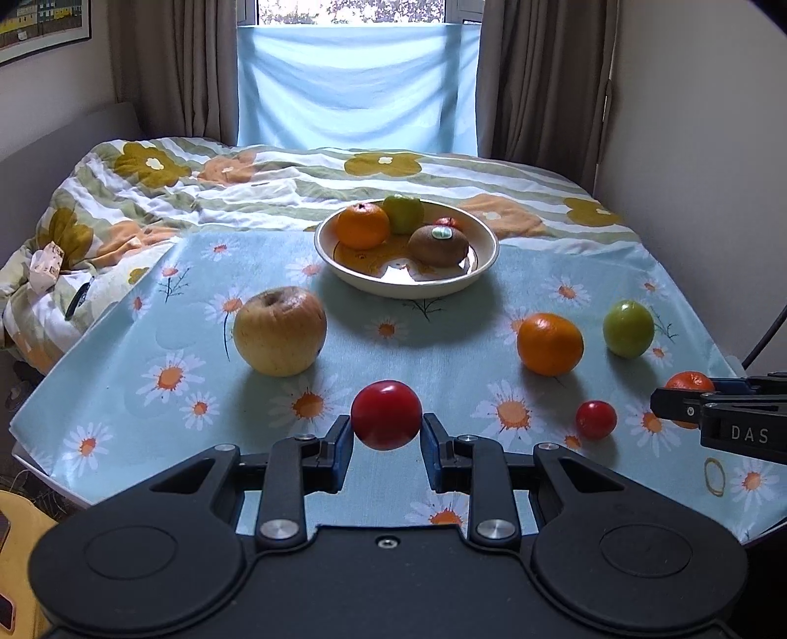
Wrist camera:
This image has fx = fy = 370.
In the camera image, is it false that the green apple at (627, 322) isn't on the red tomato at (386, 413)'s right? yes
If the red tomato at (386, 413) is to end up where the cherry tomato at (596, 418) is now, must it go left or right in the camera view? right
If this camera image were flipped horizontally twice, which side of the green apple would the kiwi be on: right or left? left
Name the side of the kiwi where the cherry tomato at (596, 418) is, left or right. right
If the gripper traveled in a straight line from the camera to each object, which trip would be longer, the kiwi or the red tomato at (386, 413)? the kiwi
